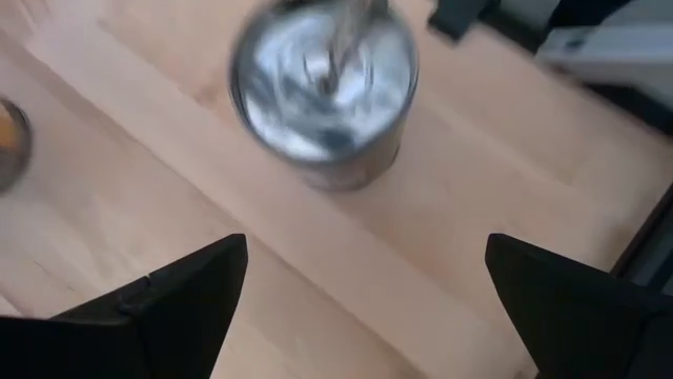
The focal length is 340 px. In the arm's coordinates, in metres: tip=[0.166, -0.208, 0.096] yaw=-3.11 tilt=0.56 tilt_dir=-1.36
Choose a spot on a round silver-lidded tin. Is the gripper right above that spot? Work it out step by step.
Round silver-lidded tin: pixel (330, 131)
Where the gripper would land: (375, 257)
Gap right in the picture ≈ -0.015 m
Gap up in the picture ≈ 0.049 m
Picture right, in the arm's axes = (cos(yaw), sin(yaw)) = (cos(-3.11), sin(-3.11)) = (-1.000, -0.032)
Picture up, in the arm's axes = (-sin(yaw), cos(yaw)) = (0.032, -1.000)
Move = gap right * picture right + gap up * picture up = -0.015 * (-1.000, -0.032) + 0.049 * (0.032, -1.000) = (0.017, -0.049) m
New position = tip + move = (0.166, -0.208) + (0.017, -0.049) = (0.183, -0.257) m
Length of the move = sqrt(0.017^2 + (-0.049)^2) = 0.052 m
Lined up (within 0.02 m)? 0.052 >= 0.02, so no
